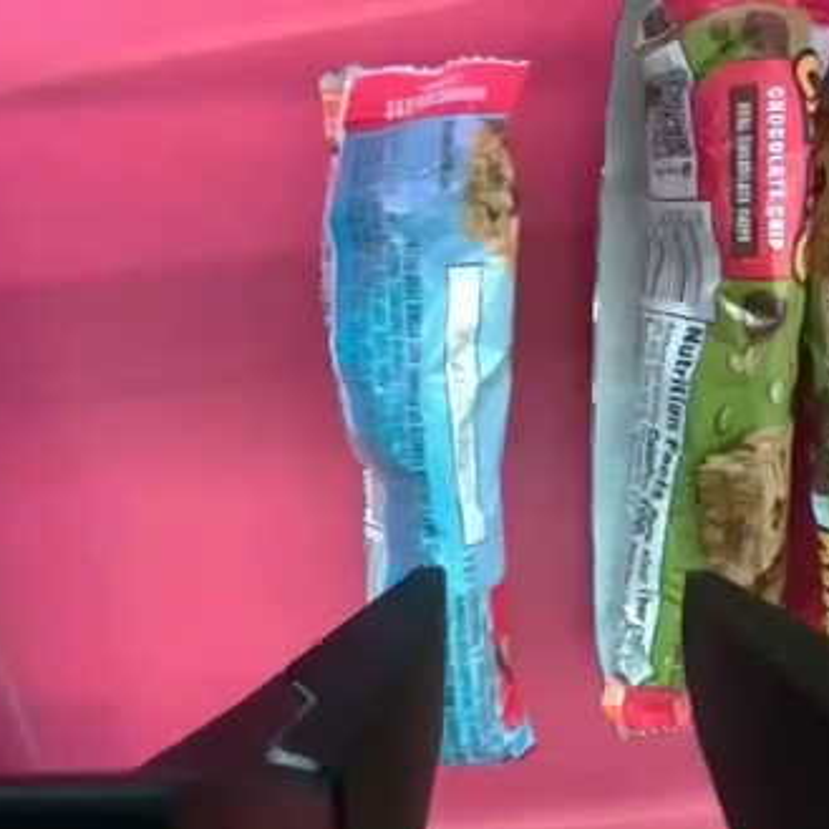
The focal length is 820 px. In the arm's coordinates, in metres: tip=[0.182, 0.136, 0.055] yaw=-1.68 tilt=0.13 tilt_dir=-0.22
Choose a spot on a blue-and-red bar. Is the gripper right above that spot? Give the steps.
Blue-and-red bar: pixel (427, 354)
Going straight down, the gripper lands at: (538, 490)
Gap right in the picture ≈ -0.020 m
Gap up in the picture ≈ 0.030 m
Picture right, in the arm's axes = (cos(yaw), sin(yaw)) = (cos(-1.68), sin(-1.68)) = (-0.109, -0.994)
Picture up, in the arm's axes = (-sin(yaw), cos(yaw)) = (0.994, -0.109)
Move = gap right × picture right + gap up × picture up = -0.020 × (-0.109, -0.994) + 0.030 × (0.994, -0.109) = (0.032, 0.017) m
New position = tip + move = (0.182, 0.136) + (0.032, 0.017) = (0.214, 0.153) m
Distance to move = √(0.032² + 0.017²) = 0.036 m
Lined up (within 0.02 m)? 0.036 ≥ 0.02, so no
